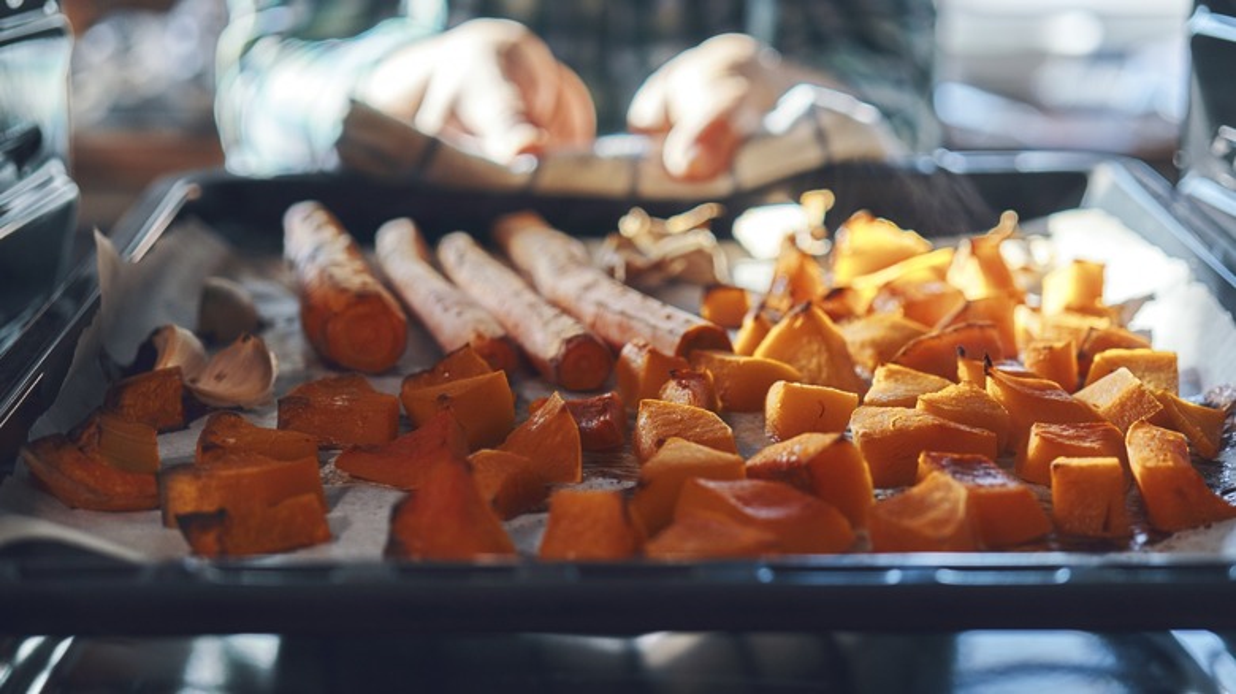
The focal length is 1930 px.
<question>What is the distance between the camera and the roasted garlic clove at (x=238, y=376)?</question>
<answer>25.4 inches</answer>
<question>Work out how far the whole roasted carrot at (x=599, y=292) is from the camera's viewpoint.</question>
<answer>27.7 inches</answer>
<question>Work out how far the roasted garlic clove at (x=238, y=376) is from the whole roasted carrot at (x=599, y=292).</question>
<answer>5.4 inches</answer>
<question>Which would the camera see as farther away: the roasted sweet potato cube at (x=770, y=512) or pixel (x=599, y=178)?</question>
<answer>pixel (x=599, y=178)</answer>
<question>How far into the scene is pixel (x=900, y=347), counting from the camera?</question>
<answer>25.7 inches</answer>
<question>Between the roasted sweet potato cube at (x=770, y=512) and pixel (x=900, y=347), how far is it?</question>
<answer>6.2 inches</answer>
